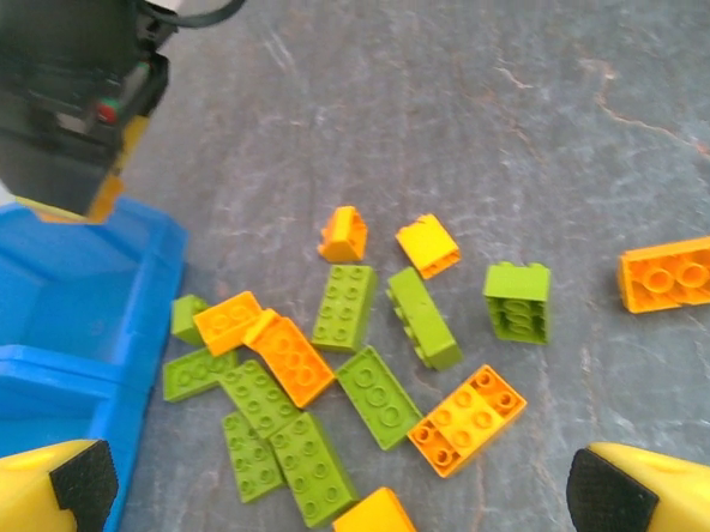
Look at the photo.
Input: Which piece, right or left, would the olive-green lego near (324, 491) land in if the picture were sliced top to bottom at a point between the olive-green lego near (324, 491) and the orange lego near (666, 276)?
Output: left
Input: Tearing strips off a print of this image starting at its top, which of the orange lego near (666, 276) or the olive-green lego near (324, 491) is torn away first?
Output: the orange lego
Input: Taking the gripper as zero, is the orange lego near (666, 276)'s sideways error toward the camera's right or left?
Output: right
